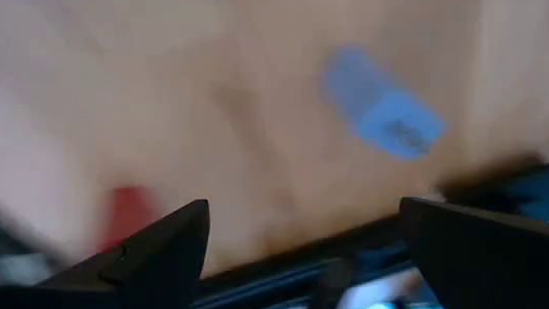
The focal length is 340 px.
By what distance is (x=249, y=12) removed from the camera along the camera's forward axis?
17.1 centimetres

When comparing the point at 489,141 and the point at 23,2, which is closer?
the point at 23,2

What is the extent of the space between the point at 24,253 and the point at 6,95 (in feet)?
0.45

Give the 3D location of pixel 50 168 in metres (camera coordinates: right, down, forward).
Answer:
(-0.140, 0.009, 0.210)

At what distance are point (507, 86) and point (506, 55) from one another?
0.087ft

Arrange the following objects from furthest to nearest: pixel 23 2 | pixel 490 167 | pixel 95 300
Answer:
pixel 490 167 > pixel 23 2 > pixel 95 300

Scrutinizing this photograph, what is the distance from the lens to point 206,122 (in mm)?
208

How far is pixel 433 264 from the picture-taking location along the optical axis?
8.9 centimetres

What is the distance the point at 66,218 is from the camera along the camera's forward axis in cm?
23.9

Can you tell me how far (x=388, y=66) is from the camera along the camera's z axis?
20.4 cm

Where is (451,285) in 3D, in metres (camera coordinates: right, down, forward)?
(0.044, 0.032, 0.082)

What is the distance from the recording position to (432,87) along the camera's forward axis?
0.22 m

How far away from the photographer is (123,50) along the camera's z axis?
0.565ft

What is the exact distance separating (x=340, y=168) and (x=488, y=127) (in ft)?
0.38

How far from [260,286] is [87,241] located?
0.15 meters

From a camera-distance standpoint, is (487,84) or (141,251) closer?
(141,251)

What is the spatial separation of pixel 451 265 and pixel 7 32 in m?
0.20

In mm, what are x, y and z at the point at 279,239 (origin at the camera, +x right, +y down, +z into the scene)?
(4, 74, 297)

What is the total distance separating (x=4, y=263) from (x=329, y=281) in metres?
0.25

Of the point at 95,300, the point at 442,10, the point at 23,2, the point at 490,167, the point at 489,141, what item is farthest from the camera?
the point at 490,167

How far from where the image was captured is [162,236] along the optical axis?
77 millimetres

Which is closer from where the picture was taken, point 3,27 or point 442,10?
point 3,27

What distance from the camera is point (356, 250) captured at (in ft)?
0.98
